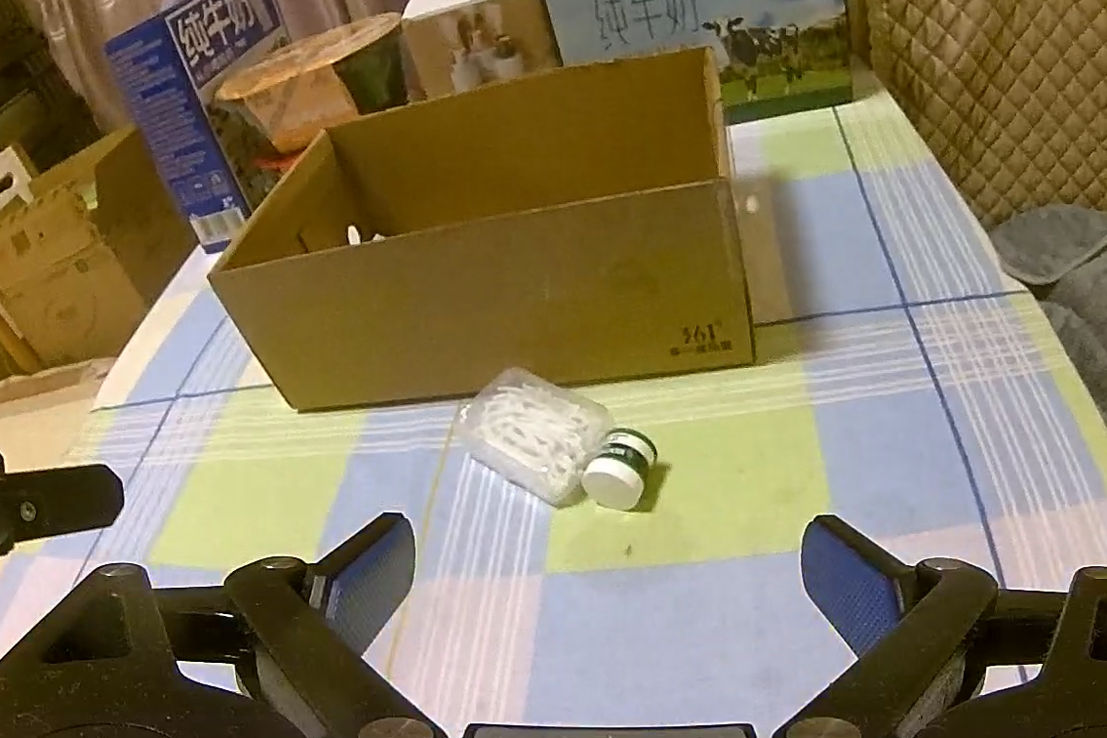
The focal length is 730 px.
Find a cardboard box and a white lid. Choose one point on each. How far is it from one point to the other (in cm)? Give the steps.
Cardboard box: at (553, 219), depth ≈ 37.7 cm
White lid: at (612, 483), depth ≈ 37.1 cm
Difference in the image plane ≈ 14.0 cm
Depth difference = 37.7 - 37.1 = 0.6 cm
Total distance = sqrt(difference in the image plane^2 + depth difference^2) = sqrt(14.0^2 + 0.6^2) = 14.0 cm
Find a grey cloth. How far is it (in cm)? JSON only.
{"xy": [1089, 267], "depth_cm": 71.9}
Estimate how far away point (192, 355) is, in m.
0.60
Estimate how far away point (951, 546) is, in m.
0.32
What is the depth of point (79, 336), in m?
1.22
